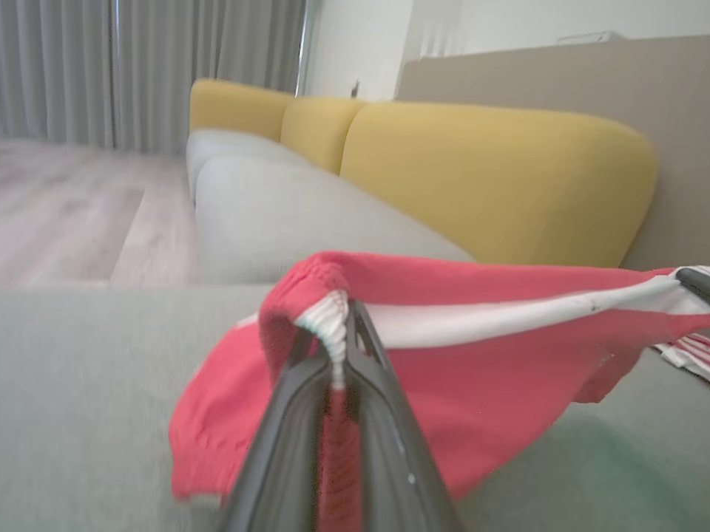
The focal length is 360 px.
Would you say point 112,387 is behind point 670,137, depth-wise, from the camera's view?
Options: Yes | No
No
How far does point 112,387 sit from point 181,340?
Options: 0.066 m | 0.122 m | 0.036 m
0.066 m
distance camera point 25,168
Options: 4.308 m | 1.976 m | 0.907 m
1.976 m
At what distance from the camera does point 681,393 appear?
Options: 1.813 m | 0.833 m | 0.382 m | 3.947 m
0.382 m
Which sits further from the lens, point 181,340 or point 495,247?
Options: point 495,247 | point 181,340
point 495,247
